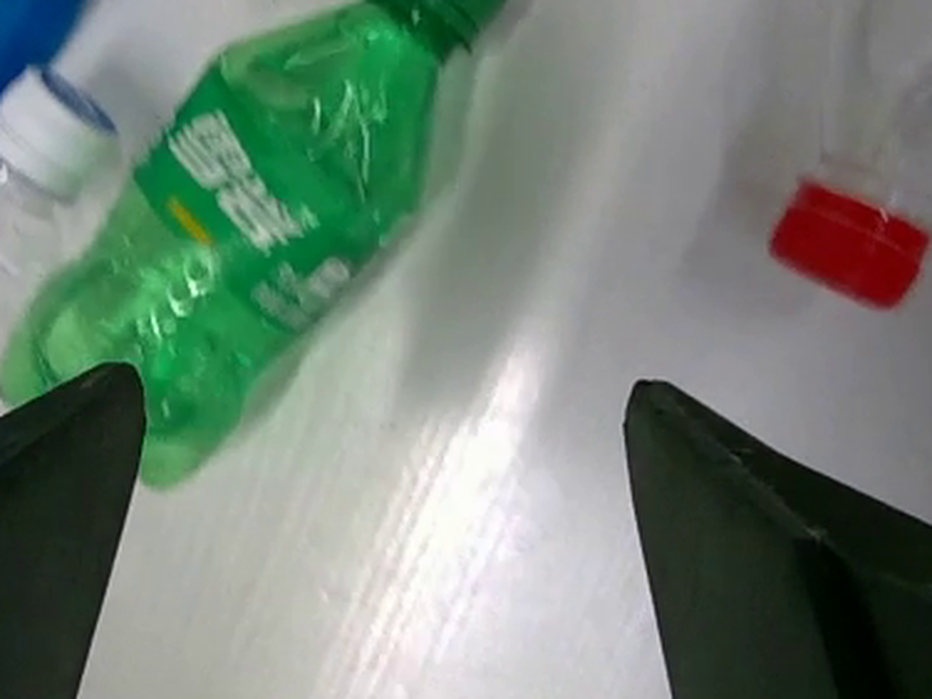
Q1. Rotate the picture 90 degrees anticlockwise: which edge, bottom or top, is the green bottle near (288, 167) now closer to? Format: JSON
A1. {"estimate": "bottom"}

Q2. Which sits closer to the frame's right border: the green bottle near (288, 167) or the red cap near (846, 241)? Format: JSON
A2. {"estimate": "the red cap"}

